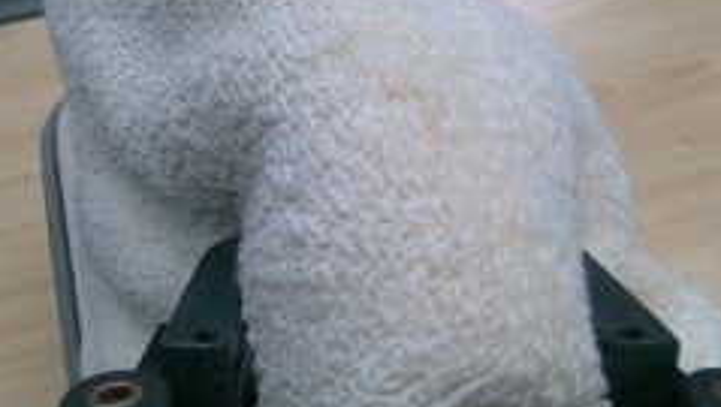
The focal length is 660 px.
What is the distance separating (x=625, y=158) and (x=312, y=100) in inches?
13.28

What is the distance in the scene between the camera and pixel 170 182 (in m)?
0.100

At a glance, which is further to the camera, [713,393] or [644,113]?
[644,113]

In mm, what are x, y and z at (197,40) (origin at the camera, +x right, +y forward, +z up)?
(-23, 93, 23)

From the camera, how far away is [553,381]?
0.071m

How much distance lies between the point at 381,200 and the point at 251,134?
0.023 metres

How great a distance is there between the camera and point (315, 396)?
0.233 feet

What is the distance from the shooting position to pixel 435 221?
7.4cm

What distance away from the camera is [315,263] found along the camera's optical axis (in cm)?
7.4

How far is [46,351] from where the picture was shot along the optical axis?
300mm

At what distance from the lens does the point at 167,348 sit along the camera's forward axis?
7.5cm

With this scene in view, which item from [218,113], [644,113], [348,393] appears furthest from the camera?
[644,113]

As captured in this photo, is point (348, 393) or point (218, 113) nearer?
point (348, 393)

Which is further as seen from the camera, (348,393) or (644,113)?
(644,113)

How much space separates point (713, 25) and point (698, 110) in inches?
3.19

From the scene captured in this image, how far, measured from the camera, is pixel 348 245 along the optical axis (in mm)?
74

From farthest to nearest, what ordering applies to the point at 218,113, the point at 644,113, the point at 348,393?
the point at 644,113
the point at 218,113
the point at 348,393

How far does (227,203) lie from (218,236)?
0.43 inches

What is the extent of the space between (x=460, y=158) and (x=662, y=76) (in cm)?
38.9

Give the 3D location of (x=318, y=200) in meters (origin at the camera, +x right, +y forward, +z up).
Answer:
(-0.005, 0.076, 0.000)

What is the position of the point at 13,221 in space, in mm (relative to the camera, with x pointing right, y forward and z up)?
(-188, 342, -10)

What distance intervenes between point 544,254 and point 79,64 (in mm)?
80

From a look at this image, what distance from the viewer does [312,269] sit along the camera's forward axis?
7.4 cm
